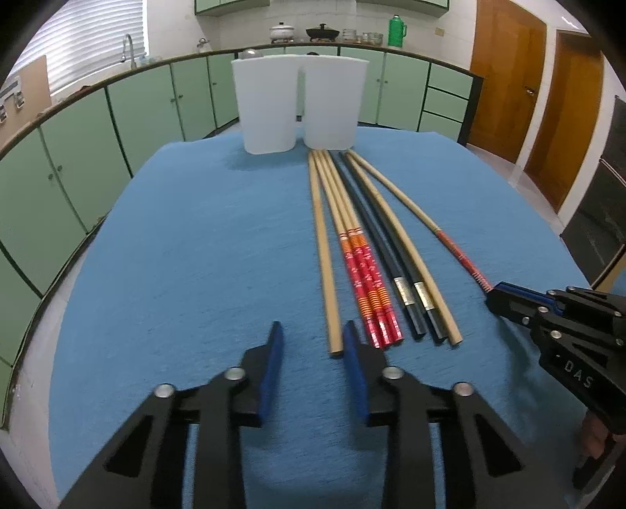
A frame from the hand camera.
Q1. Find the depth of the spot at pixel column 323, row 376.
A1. ~11.1 centimetres.

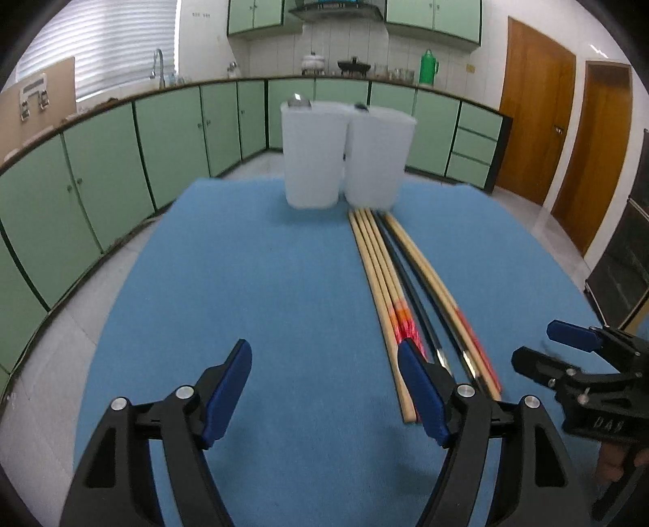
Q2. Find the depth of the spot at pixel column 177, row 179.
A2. ~124.8 centimetres.

